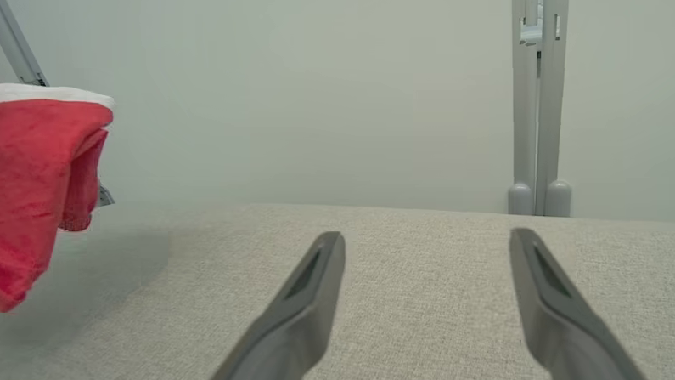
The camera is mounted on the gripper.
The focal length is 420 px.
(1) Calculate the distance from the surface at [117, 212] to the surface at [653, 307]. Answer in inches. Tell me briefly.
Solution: About 22.6 inches, straight-line.
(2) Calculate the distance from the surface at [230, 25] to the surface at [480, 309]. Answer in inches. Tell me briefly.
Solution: About 25.6 inches, straight-line.
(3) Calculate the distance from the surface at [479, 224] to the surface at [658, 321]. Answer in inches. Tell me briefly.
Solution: About 6.4 inches, straight-line.
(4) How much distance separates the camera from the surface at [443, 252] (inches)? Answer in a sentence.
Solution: It's about 12.9 inches away.
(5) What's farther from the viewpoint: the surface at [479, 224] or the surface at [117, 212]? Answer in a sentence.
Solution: The surface at [117, 212] lies farther out.
